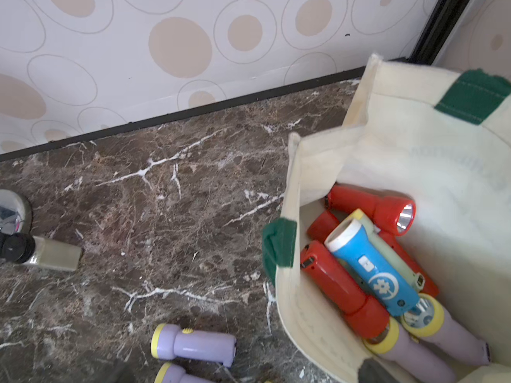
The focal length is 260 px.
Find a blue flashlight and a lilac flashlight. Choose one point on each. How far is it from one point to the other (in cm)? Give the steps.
Blue flashlight: at (347, 242), depth ≈ 30.2 cm
Lilac flashlight: at (174, 342), depth ≈ 37.9 cm
Difference in the image plane ≈ 26.2 cm
Depth difference = 37.9 − 30.2 = 7.7 cm
Distance = √(difference in the image plane² + depth difference²) = √(26.2² + 7.7²) = 27.3 cm
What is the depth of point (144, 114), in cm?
55.2
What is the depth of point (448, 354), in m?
0.321
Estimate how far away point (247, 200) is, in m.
0.456
